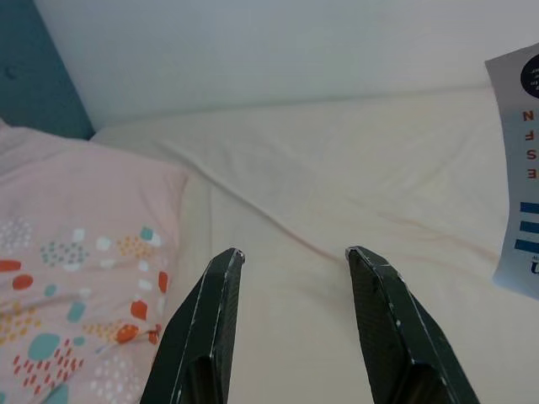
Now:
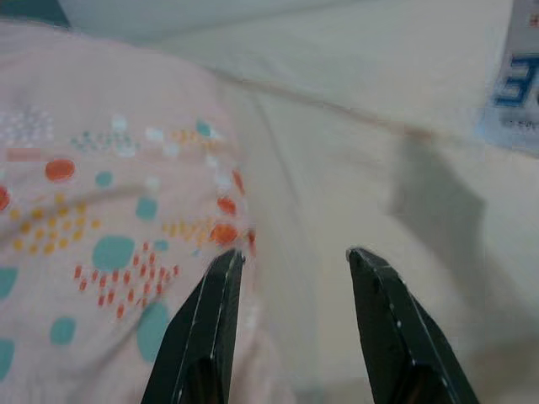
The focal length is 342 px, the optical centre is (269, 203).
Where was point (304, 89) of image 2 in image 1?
[248, 192]
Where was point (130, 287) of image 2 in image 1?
[48, 373]
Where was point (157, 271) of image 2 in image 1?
[70, 361]
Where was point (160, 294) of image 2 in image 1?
[65, 379]
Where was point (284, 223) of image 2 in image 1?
hidden
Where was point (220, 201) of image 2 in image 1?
[133, 305]
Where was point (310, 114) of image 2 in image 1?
[244, 218]
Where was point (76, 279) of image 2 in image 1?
[13, 364]
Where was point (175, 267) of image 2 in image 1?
[81, 360]
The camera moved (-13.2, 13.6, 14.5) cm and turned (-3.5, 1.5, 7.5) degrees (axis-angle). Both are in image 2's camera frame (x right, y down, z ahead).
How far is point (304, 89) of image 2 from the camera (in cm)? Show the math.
Match in image 1: (248, 192)
Lens distortion: small
Corrected for the turn = (248, 192) rotated by (3.5, -1.5, -7.5) degrees = (236, 174)
Parallax in y = 174 − 89 = 85 px
Pixels from centre = 174 − 203 = -29 px
Depth = (focal length × move down − pixels from centre × move ahead) ÷ parallax = (342 × 13.6 − (-29) × 14.5) ÷ 85 = (4651.2 − (-420.5)) ÷ 85 = 5071.7 ÷ 85 = 59.7 cm
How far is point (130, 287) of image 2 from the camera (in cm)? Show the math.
Match in image 1: (48, 373)
Lens distortion: small
Corrected for the turn = (48, 373) rotated by (3.5, -1.5, -7.5) degrees = (65, 377)
Parallax in y = 377 − 287 = 90 px
Pixels from centre = 377 − 203 = 174 px
Depth = (focal length × move down − pixels from centre × move ahead) ÷ parallax = (342 × 13.6 − 174 × 14.5) ÷ 90 = (4651.2 − 2523) ÷ 90 = 2128.2 ÷ 90 = 23.6 cm
